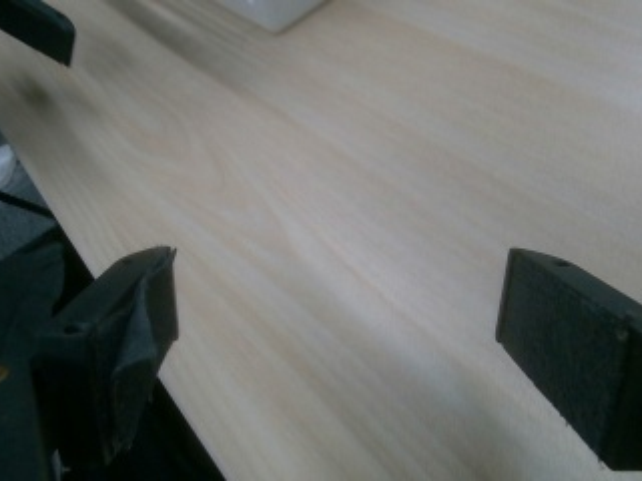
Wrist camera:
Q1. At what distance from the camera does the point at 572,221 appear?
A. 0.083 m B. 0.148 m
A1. B.

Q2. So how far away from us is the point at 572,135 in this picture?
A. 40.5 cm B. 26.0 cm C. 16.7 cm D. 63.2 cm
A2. C.

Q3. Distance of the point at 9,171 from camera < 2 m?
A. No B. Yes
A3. B.

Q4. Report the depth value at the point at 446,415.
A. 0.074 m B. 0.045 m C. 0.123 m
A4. C.

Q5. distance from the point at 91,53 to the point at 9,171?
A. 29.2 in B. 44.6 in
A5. B.

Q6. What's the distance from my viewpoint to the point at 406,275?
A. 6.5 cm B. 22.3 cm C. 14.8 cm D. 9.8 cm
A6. C.

